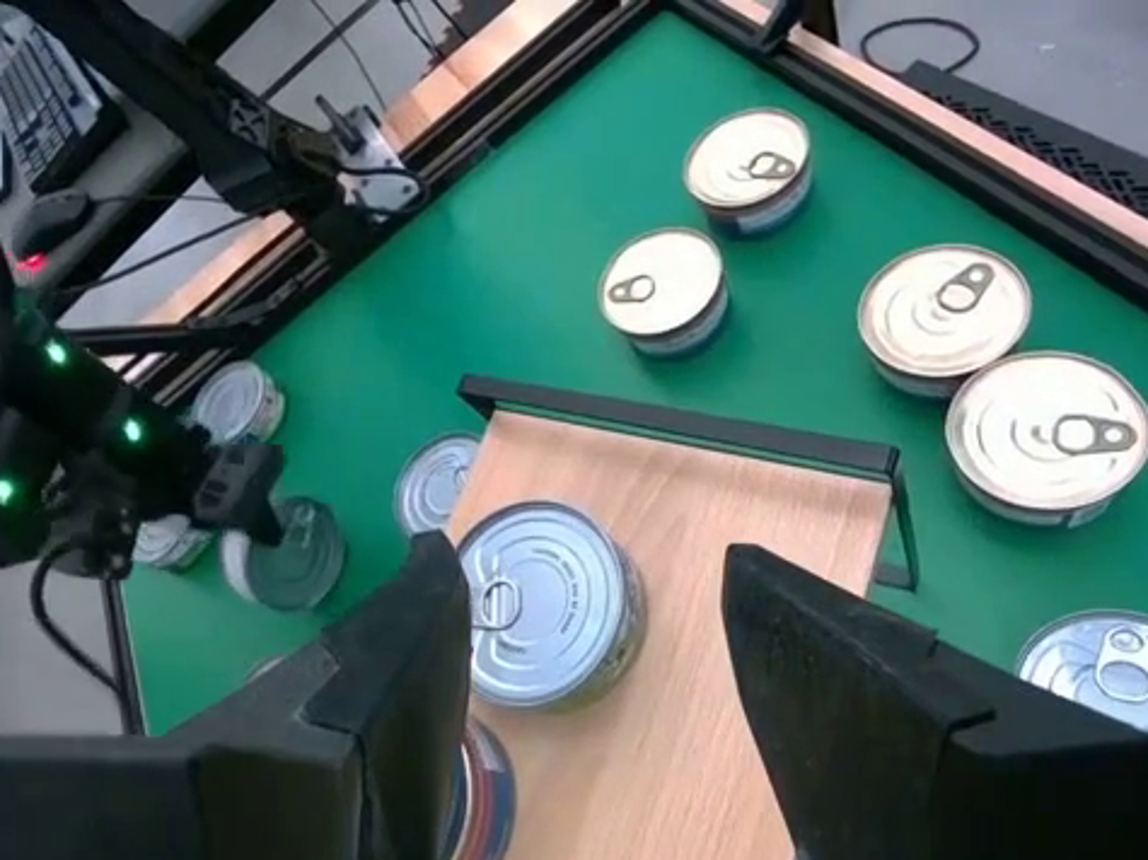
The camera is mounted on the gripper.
quick check: the silver tin at <946, 298> or the gold-lidded tin at <748, 172> closer to cam?
the silver tin

What's the actual width across the silver tin at <946, 298>?
9.0 centimetres

Does the gold-lidded tin at <748, 172> measure wider than 4 centimetres across?
yes

will need to grip the can at <1050, 423>, how wide is it
9.0 centimetres

